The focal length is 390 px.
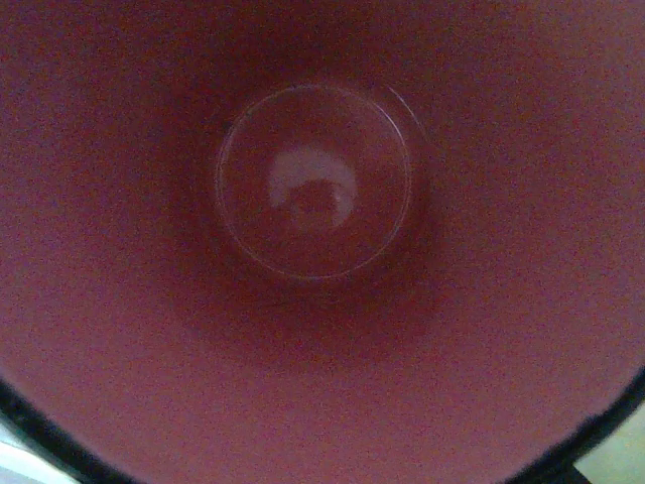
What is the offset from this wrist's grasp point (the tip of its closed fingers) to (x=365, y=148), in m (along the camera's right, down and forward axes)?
(0.013, -0.072, 0.055)

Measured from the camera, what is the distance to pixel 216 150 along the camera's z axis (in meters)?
0.139

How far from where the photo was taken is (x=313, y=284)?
0.153 metres

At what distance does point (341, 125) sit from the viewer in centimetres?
14.7

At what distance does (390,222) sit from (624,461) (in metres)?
0.160

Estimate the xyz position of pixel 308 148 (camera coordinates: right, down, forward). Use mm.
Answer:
(-6, -35, 148)

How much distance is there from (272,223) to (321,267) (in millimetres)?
26

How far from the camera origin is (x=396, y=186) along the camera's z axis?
150 mm

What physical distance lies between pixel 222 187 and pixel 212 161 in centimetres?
1.1

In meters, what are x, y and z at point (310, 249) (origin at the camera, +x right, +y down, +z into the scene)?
(-0.006, 0.003, 0.154)

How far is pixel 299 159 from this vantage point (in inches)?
5.84

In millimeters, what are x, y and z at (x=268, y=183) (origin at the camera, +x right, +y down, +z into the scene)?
(-21, -23, 149)

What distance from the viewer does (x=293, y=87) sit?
0.143m

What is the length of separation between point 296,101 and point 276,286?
0.068m

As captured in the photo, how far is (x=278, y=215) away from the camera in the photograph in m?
0.151

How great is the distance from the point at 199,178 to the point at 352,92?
6.3cm

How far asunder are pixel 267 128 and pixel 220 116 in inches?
0.85

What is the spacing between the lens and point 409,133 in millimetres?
141

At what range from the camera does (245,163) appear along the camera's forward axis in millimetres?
147

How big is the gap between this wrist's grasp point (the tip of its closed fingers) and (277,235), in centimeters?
7.4
